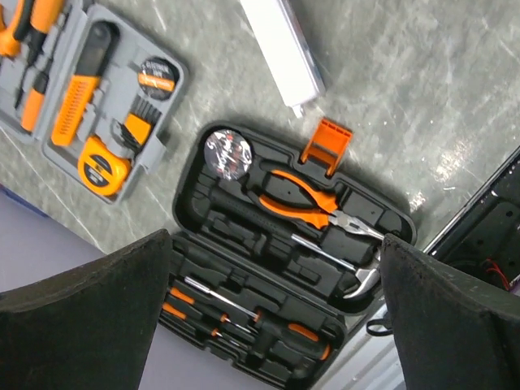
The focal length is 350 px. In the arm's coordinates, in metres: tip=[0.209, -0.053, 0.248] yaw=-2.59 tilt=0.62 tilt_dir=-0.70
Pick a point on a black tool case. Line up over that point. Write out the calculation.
Black tool case: pixel (288, 244)
Where the gripper would land: (335, 149)
Gap right in the image: about -0.051 m
Gap up in the image: about -0.115 m
Image right, in the arm's axes = (cos(yaw), sin(yaw)) = (cos(-2.59), sin(-2.59)) = (-0.852, -0.524)
Image up, in the arm's axes = (-sin(yaw), cos(yaw)) = (0.524, -0.852)
Move = gap right * image right + gap up * image up = -0.051 * (-0.852, -0.524) + (-0.115) * (0.524, -0.852) = (-0.017, 0.125) m
Goal = tip + move = (0.209, -0.053) + (-0.017, 0.125) = (0.192, 0.072) m
Distance to move = sqrt((-0.017)^2 + 0.125^2) = 0.126 m
Lined up before the move (within 0.02 m)? 0.126 >= 0.02, so no
